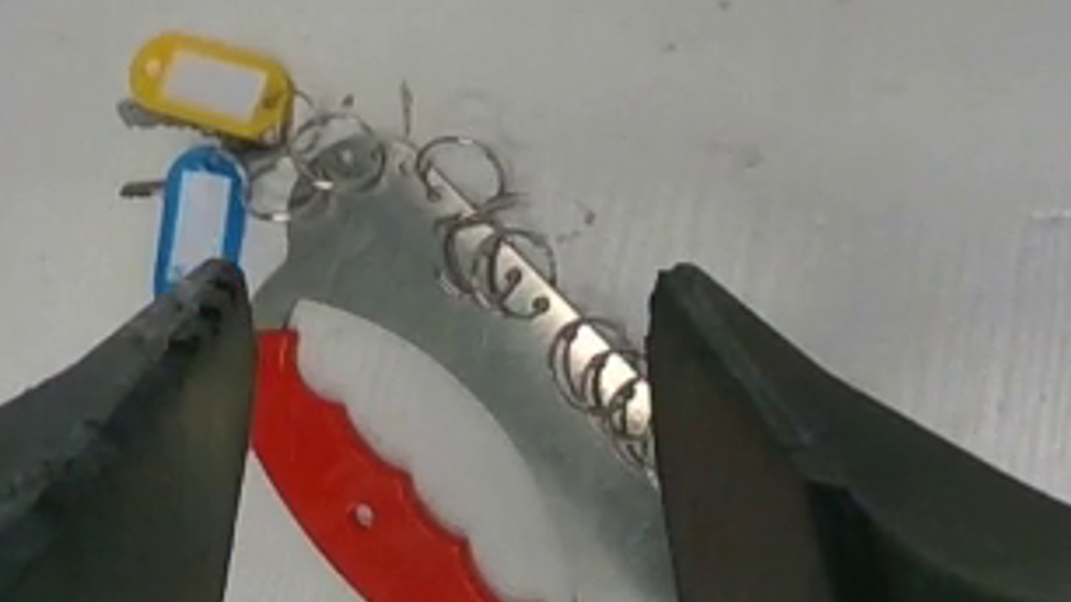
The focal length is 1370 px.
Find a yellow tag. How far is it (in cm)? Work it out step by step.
Position in the image: (222, 89)
Opposite edges: (200, 126), (221, 45)
Span in pixels = √((221 - 200)² + (126 - 45)²) = 84 px
Real span ≈ 2.3 cm
Depth = focal length × real span / span in pixels = 1370 × 2.3 / 84 = 37.5 cm
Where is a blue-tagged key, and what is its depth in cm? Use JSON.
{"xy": [204, 194], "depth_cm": 36.9}
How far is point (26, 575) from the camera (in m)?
0.073
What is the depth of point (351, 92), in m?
0.365
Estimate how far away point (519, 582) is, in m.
0.335
